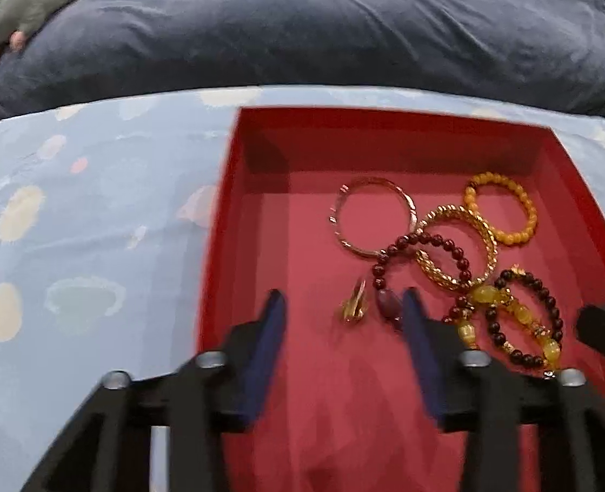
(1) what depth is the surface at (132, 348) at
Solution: 170 mm
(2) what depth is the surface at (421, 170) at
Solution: 232 mm
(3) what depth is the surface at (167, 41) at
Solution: 567 mm
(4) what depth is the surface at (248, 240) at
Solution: 202 mm
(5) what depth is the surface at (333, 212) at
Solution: 215 mm
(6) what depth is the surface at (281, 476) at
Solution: 137 mm
